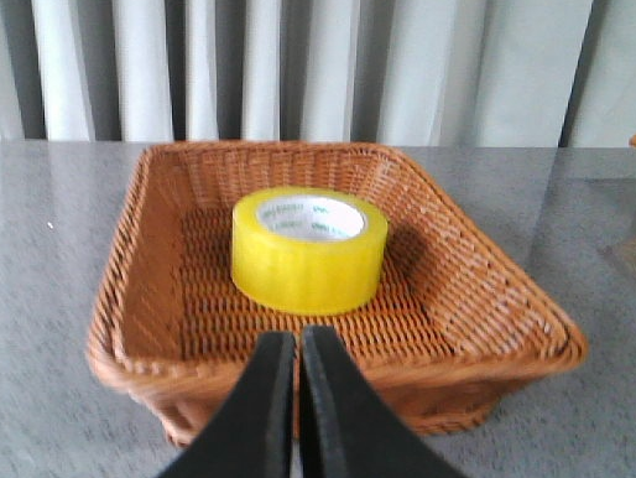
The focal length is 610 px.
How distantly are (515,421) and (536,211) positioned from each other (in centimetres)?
33.3

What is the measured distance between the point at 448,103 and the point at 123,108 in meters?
0.41

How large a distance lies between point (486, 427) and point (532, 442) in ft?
0.08

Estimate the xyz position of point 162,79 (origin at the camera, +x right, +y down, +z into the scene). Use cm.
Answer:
(-18.8, -19.2, 72.5)

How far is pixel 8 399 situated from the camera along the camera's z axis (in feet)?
1.12

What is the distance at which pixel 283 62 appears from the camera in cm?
74.4

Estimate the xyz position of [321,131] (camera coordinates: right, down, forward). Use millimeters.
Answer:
(4, -139, 783)

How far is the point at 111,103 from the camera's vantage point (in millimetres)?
754

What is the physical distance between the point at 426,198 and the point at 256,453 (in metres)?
0.43

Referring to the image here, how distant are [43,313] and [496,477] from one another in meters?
0.30

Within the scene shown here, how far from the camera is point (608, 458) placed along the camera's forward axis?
0.33 metres

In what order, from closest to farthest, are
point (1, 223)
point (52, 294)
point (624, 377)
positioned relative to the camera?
point (624, 377) → point (52, 294) → point (1, 223)

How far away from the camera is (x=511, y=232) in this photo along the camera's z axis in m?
0.59

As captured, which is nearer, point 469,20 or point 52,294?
point 52,294

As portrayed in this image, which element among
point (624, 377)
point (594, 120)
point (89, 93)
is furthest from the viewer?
point (594, 120)

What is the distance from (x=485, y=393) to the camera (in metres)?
0.31

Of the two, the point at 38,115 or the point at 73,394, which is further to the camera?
the point at 38,115

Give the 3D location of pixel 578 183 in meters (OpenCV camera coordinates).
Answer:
(0.305, -0.065, 0.718)

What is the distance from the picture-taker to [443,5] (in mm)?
720

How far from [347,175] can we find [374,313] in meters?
0.19

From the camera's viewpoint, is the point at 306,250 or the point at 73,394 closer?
the point at 73,394

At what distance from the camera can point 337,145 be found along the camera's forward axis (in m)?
0.57

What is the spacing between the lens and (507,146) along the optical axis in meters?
0.83
